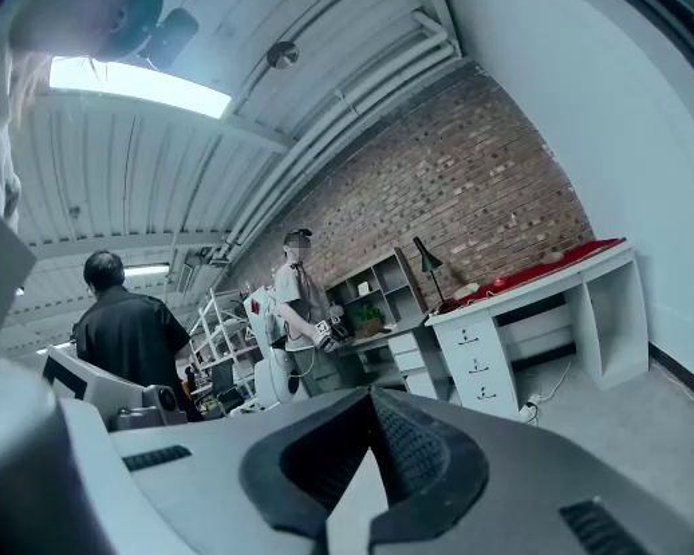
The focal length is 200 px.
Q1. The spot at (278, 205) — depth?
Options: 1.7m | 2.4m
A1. 2.4m

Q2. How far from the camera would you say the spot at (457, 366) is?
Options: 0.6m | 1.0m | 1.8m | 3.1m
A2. 1.0m

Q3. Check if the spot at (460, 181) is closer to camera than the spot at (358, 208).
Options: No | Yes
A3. Yes

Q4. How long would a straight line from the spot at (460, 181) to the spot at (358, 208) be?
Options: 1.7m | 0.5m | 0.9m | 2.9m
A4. 0.9m

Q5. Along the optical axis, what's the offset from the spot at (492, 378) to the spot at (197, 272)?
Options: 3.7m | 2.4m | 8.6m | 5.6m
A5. 2.4m

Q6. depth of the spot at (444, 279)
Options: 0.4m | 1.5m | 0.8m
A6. 1.5m

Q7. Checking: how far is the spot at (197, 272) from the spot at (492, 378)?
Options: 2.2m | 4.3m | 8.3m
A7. 4.3m

